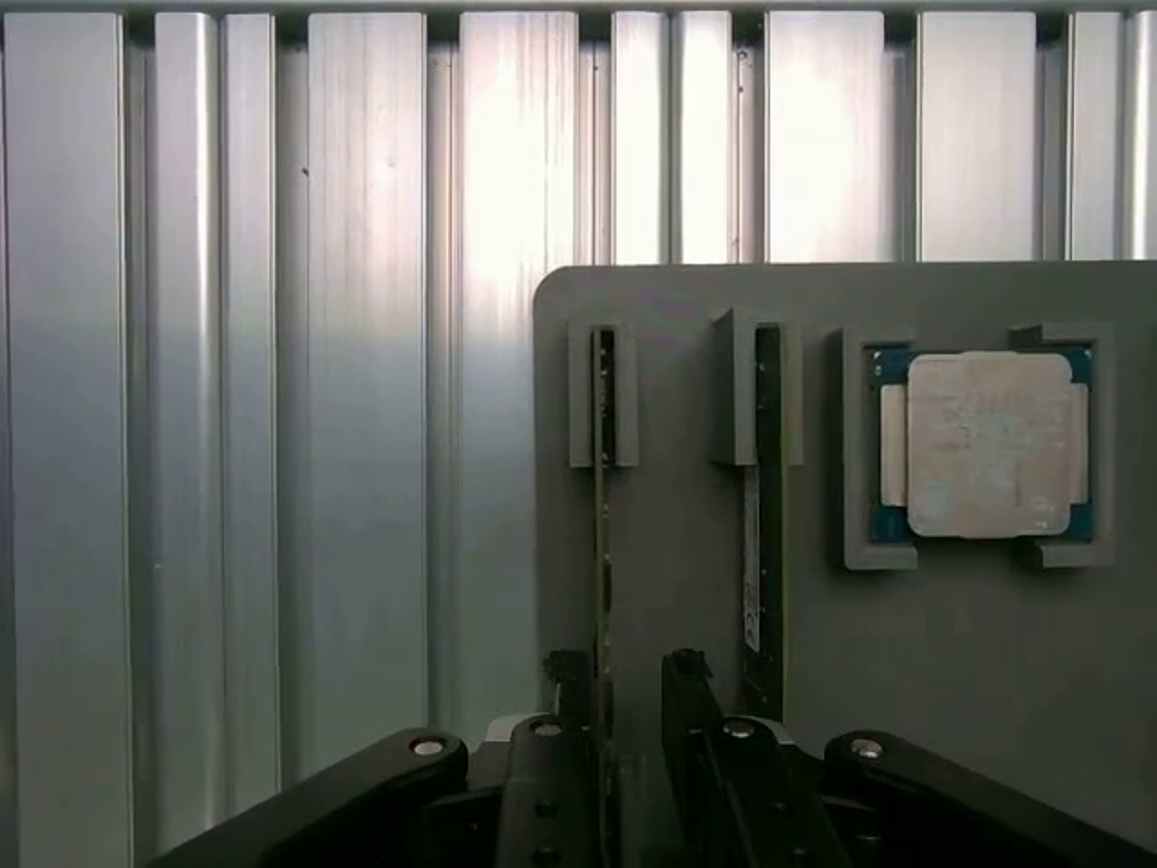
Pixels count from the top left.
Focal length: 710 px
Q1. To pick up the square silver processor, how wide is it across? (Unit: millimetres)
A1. 43 millimeters

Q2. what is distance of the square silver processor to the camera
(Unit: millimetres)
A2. 164 millimeters

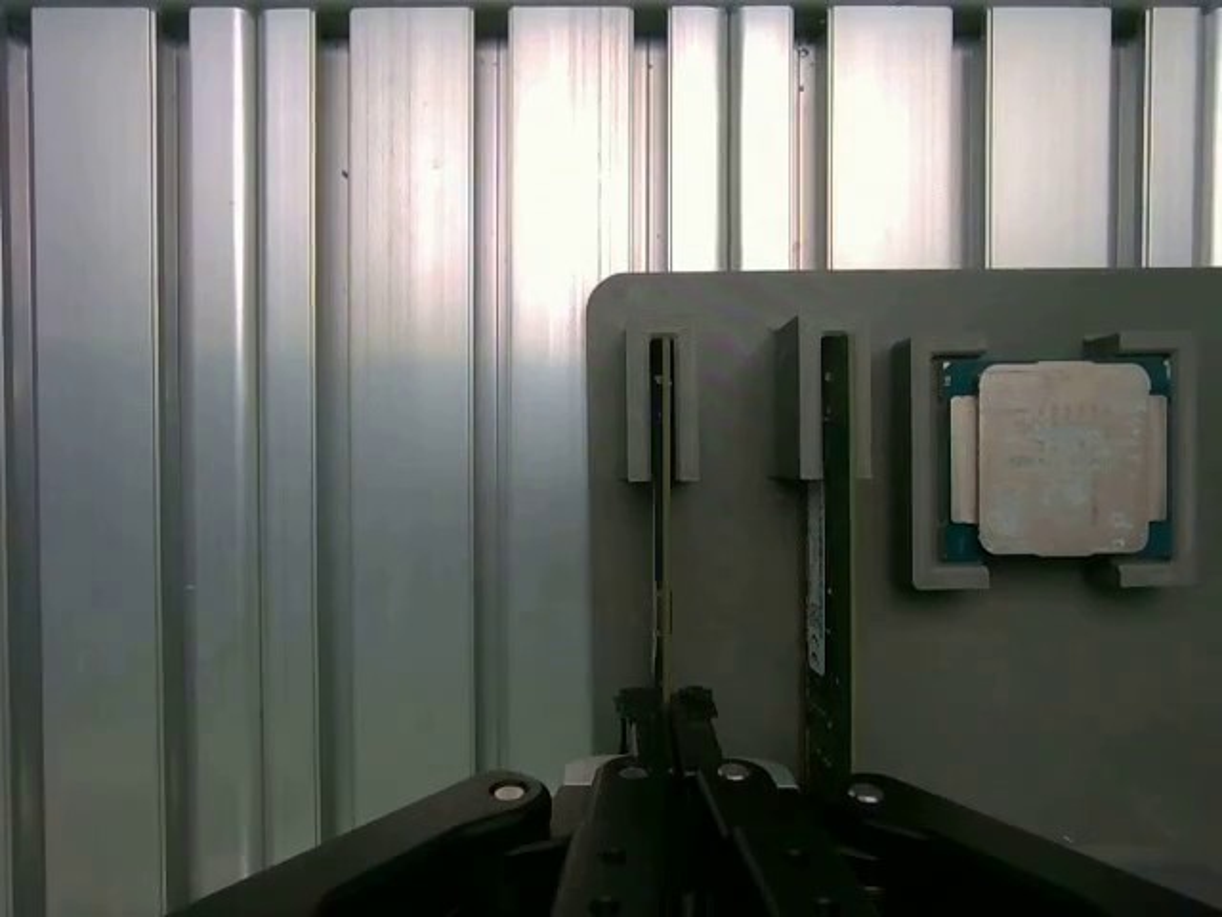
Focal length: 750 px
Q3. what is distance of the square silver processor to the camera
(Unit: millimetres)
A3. 166 millimeters

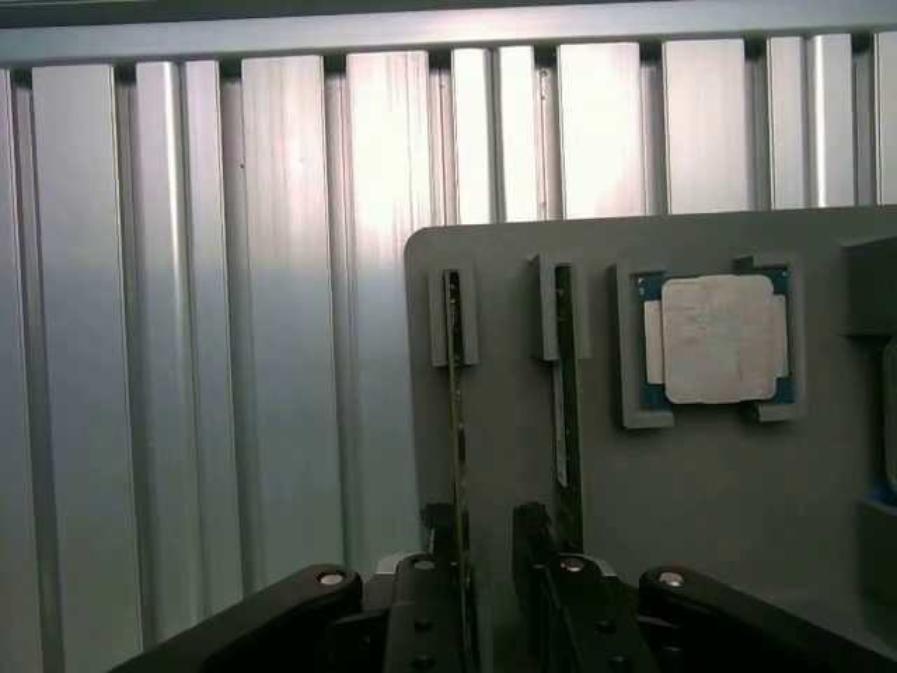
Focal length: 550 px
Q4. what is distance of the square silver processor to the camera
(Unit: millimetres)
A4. 187 millimeters

